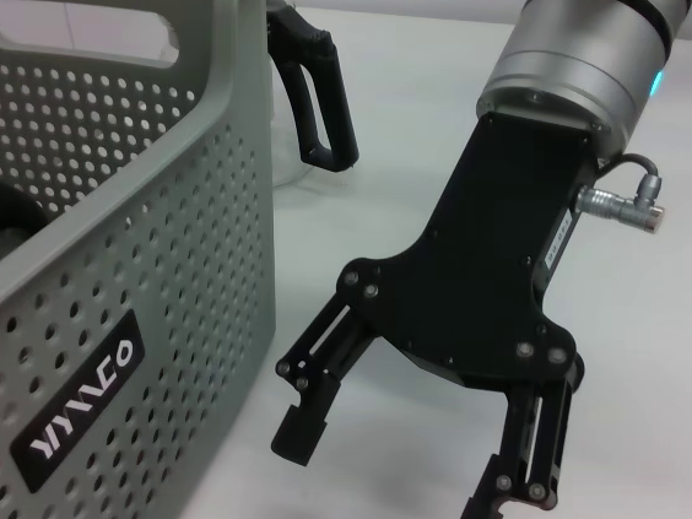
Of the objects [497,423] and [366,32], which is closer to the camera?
[497,423]

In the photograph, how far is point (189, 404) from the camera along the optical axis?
28.3cm

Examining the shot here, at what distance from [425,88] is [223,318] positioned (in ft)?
1.390

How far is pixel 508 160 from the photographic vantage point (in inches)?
9.80

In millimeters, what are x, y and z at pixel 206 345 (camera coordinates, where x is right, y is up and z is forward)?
(-54, -34, 291)

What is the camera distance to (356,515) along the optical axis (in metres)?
0.300

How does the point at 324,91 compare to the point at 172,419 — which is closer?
the point at 172,419

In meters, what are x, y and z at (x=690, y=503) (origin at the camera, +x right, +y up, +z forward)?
(0.138, -0.098, 0.306)

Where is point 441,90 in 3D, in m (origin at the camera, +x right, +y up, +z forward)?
(0.084, 0.150, 0.666)

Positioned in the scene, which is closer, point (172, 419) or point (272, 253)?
point (172, 419)

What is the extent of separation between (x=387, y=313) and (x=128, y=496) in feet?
0.350

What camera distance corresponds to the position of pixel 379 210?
499mm

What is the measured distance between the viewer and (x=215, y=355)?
29.9 centimetres

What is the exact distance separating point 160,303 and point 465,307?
10.0 centimetres

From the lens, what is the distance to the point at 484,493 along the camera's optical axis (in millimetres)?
212

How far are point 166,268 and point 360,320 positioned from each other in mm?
67

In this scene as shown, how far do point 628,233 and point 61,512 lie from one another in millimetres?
376

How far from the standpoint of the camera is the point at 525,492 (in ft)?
0.679

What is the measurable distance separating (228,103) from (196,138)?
24 mm

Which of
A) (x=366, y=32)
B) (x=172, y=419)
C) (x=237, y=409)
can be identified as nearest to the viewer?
(x=172, y=419)

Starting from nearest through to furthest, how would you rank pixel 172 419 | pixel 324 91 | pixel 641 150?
1. pixel 172 419
2. pixel 324 91
3. pixel 641 150

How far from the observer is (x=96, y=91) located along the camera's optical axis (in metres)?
0.381

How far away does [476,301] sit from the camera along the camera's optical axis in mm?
231
